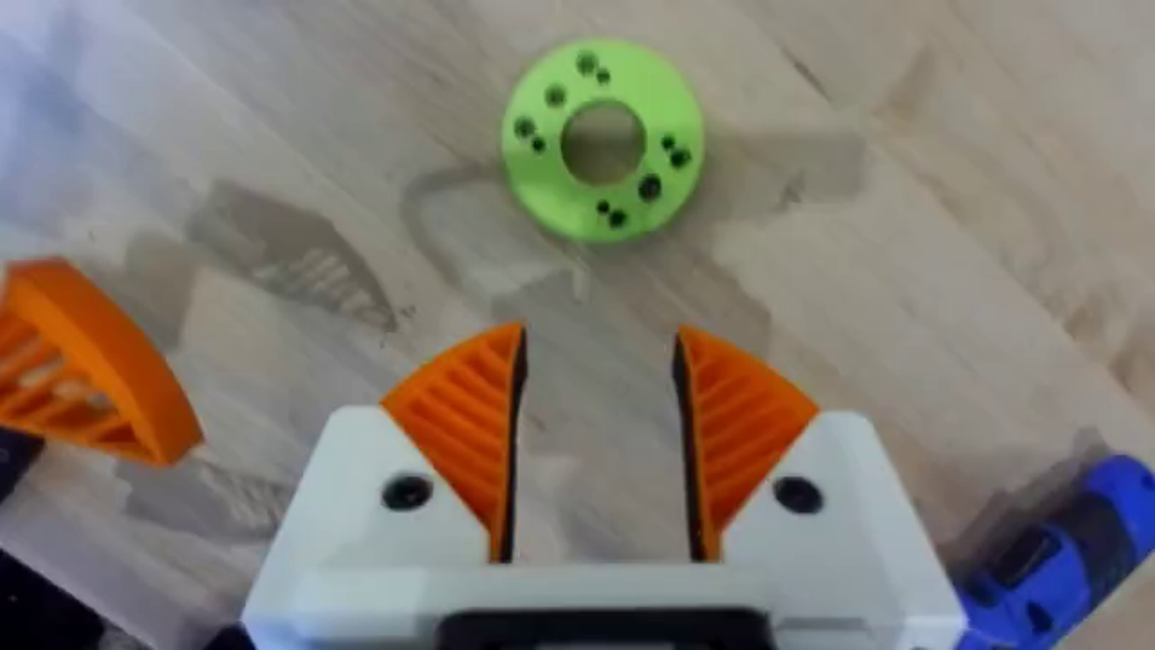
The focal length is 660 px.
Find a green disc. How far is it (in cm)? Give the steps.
Position in the image: (596, 73)
Opposite edges: (603, 40), (603, 241)
Apparent size = 241 - 40 = 201 px
Real size ≈ 8.4 cm
Distance = focal length × real size / apparent size = 660 × 8.4 / 201 = 27.6 cm
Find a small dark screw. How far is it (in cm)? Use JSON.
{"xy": [406, 493], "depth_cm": 13.9}
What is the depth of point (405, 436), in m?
0.15
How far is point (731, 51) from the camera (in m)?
0.30
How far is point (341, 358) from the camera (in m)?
0.33
